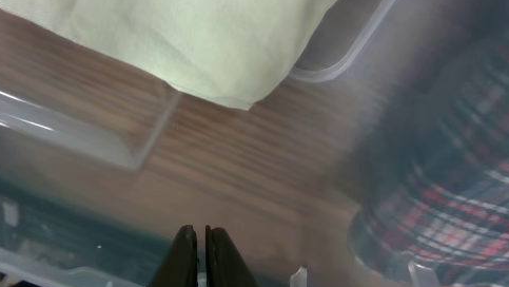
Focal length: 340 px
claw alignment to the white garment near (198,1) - Left by 0cm; up by 6cm.
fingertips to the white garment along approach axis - 4cm.
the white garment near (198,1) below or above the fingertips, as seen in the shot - Above.
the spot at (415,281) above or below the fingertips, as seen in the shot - Below.
